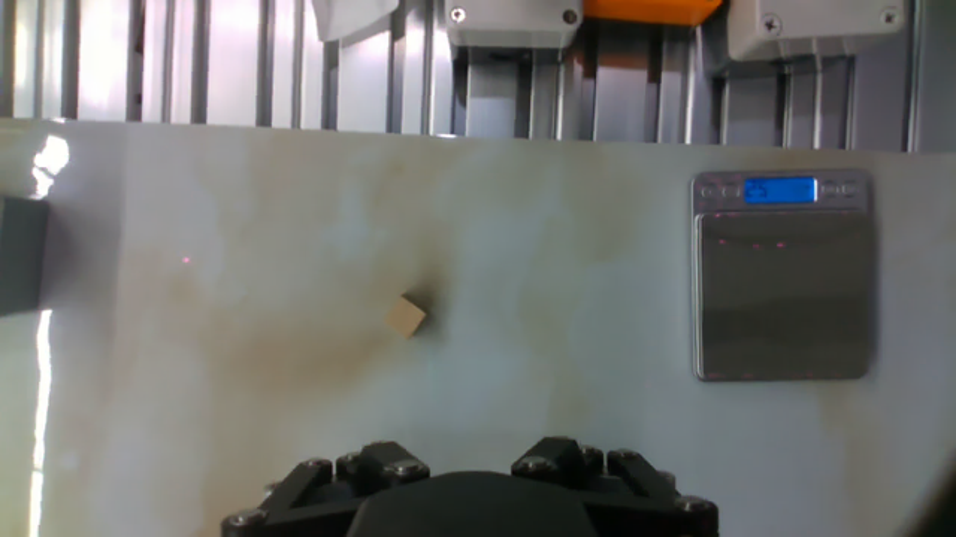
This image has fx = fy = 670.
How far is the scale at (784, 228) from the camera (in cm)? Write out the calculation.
Physical span ≈ 12.3 cm
Edge pixels: (783, 172), (786, 380)
Span in pixels = √((786 − 783)² + (380 − 172)²) = 208 px
Distance = focal length × physical span / span in pixels = 670 × 12.3 / 208 = 39.6 cm
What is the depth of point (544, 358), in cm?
41.1
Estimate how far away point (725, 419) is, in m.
0.411
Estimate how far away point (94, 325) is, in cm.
41.2
